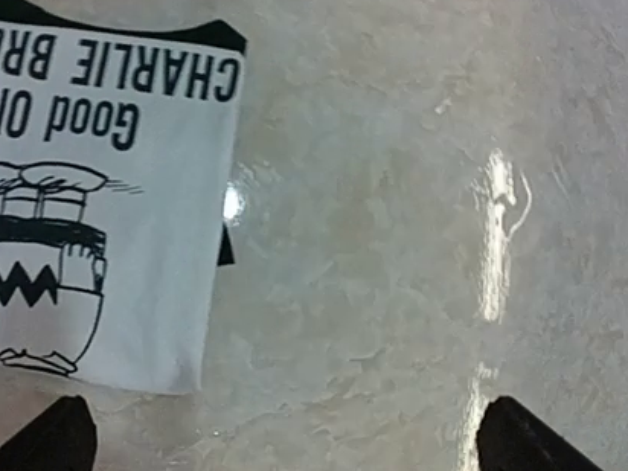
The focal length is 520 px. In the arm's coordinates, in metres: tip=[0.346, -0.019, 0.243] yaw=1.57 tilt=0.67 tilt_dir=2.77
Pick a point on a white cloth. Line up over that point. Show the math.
White cloth: pixel (35, 232)
Going straight down, the gripper lands at: (187, 317)
Offset right in the image: about -0.090 m
Offset up in the image: about 0.047 m
Image right, in the arm's axes = (cos(yaw), sin(yaw)) = (cos(1.57), sin(1.57)) = (0.001, 1.000)
Image up, in the arm's axes = (-sin(yaw), cos(yaw)) = (-1.000, 0.001)
Move = offset right * image right + offset up * image up = -0.090 * (0.001, 1.000) + 0.047 * (-1.000, 0.001) = (-0.047, -0.090) m
New position = tip + move = (0.346, -0.019) + (-0.047, -0.090) = (0.299, -0.109) m
Distance to move = sqrt((-0.047)^2 + (-0.090)^2) = 0.102 m
Already lined up (within 0.02 m)? 0.102 >= 0.02, so no
